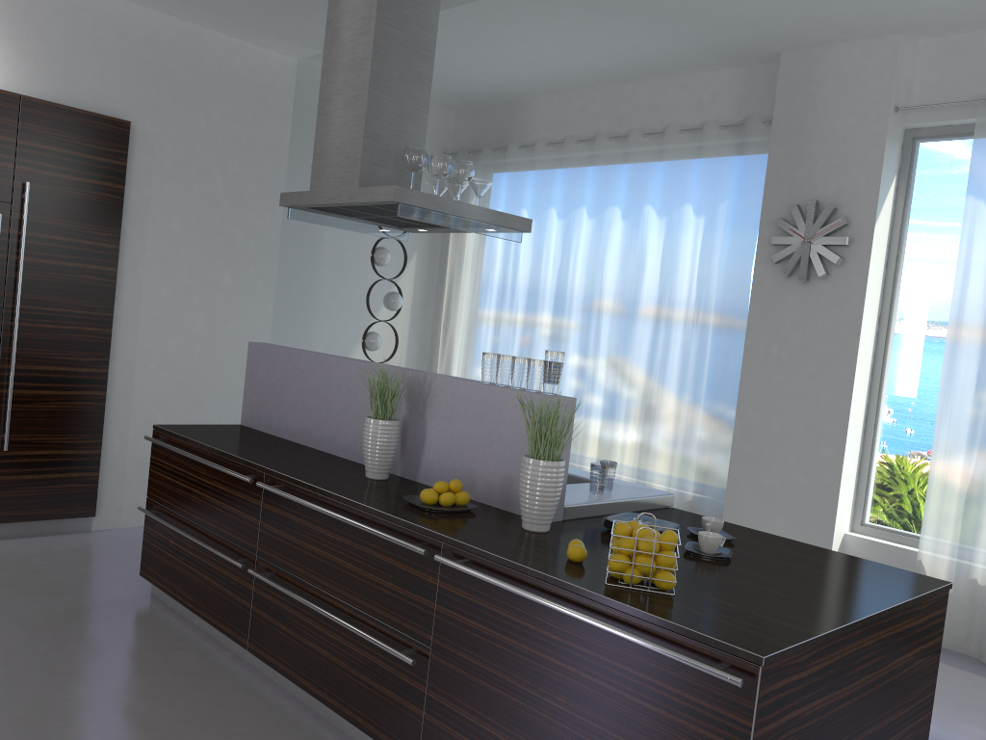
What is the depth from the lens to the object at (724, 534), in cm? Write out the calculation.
Edge pixels: (688, 530), (734, 537)
True span parallel to the image plane ≈ 16.9 cm
Apparent span = √((734 - 688)² + (537 - 530)²) = 47 px
Focal length ≈ 850 px
Distance from the camera = focal length × true span / apparent span = 850 × 16.9 / 47 = 305.6 cm
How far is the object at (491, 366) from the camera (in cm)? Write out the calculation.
Edge pixels: (491, 352), (488, 383)
True span parallel to the image plane ≈ 12.0 cm
Apparent span = √((491 - 488)² + (383 - 352)²) = 31 px
Distance from the camera = focal length × true span / apparent span = 850 × 12.0 / 31 = 329.0 cm
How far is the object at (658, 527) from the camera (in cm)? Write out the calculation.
Edge pixels: (602, 525), (680, 526)
True span parallel to the image plane ≈ 27.2 cm
Apparent span = √((680 - 602)² + (526 - 525)²) = 78 px
Distance from the camera = focal length × true span / apparent span = 850 × 27.2 / 78 = 296.4 cm
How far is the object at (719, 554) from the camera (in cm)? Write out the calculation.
Edge pixels: (684, 547), (731, 554)
True span parallel to the image plane ≈ 15.8 cm
Apparent span = √((731 - 684)² + (554 - 547)²) = 48 px
Distance from the camera = focal length × true span / apparent span = 850 × 15.8 / 48 = 279.8 cm
